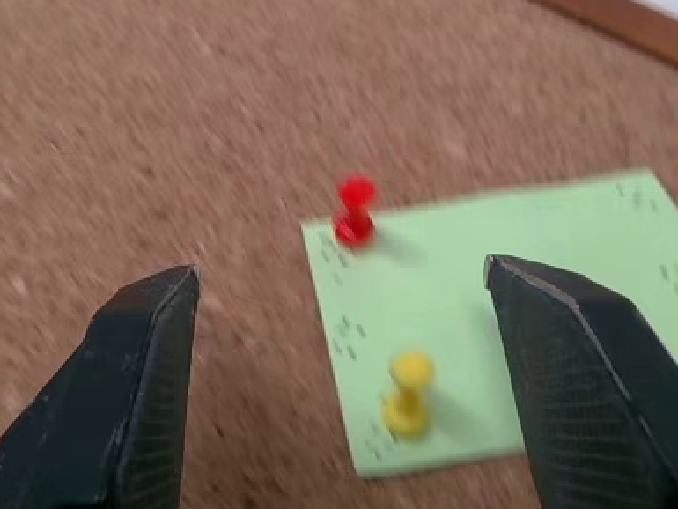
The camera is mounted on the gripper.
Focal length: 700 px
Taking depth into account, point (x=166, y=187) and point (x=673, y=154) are 4.3 inches apart.
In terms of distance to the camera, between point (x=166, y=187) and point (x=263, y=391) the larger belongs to point (x=166, y=187).
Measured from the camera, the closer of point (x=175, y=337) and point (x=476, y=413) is point (x=175, y=337).
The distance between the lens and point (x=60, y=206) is 5.3 inches.
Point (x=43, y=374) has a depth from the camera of 4.5 inches.
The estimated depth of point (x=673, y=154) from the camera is 6.2 inches.
